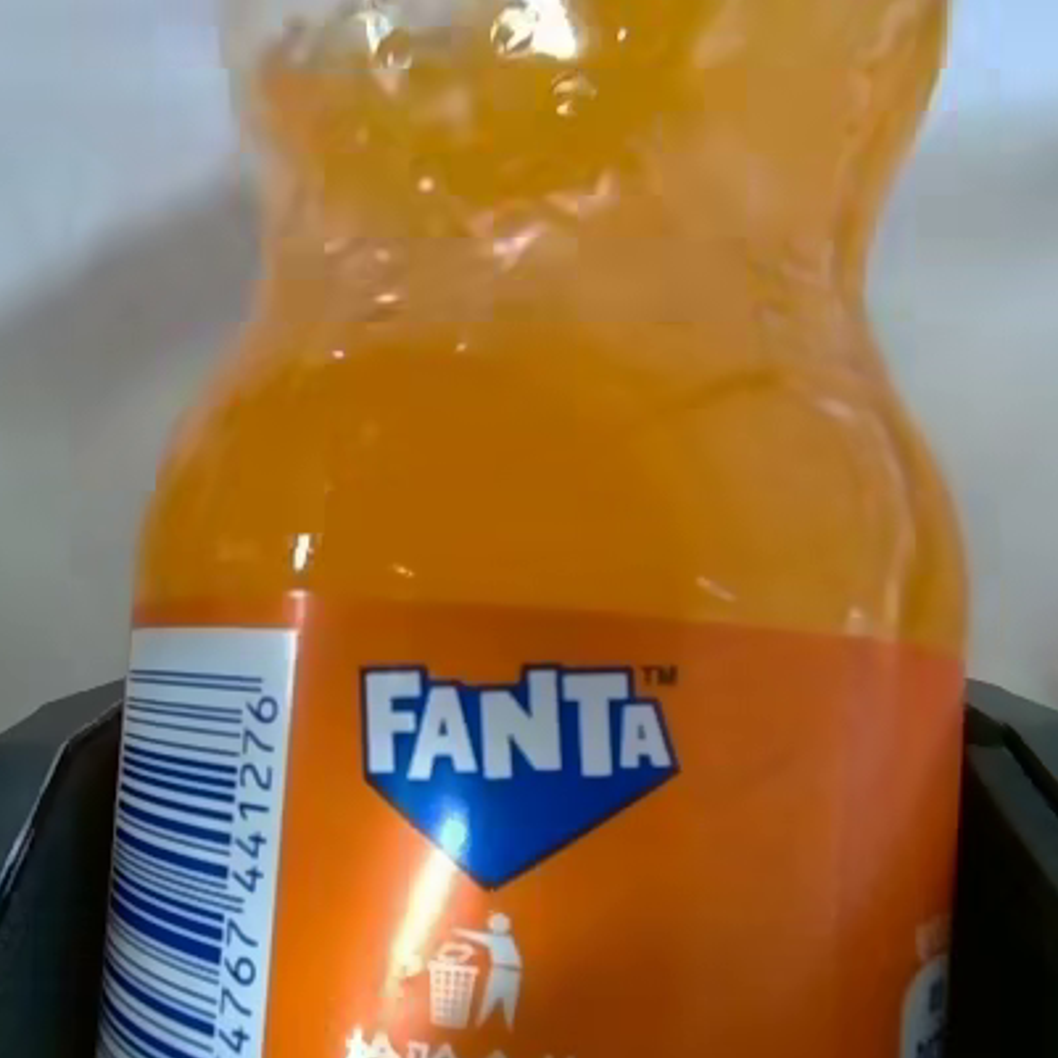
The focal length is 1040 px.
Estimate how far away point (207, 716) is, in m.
0.07
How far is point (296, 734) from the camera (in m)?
0.06
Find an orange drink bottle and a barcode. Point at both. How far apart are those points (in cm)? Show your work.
Orange drink bottle: at (534, 869), depth ≈ 5.9 cm
Barcode: at (207, 711), depth ≈ 6.5 cm
Gap in the image plane ≈ 2.1 cm
Depth gap = 6.5 - 5.9 = 0.6 cm
Distance = sqrt(gap in the image plane^2 + depth gap^2) = sqrt(2.1^2 + 0.6^2) = 2.2 cm
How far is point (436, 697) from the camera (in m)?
0.06
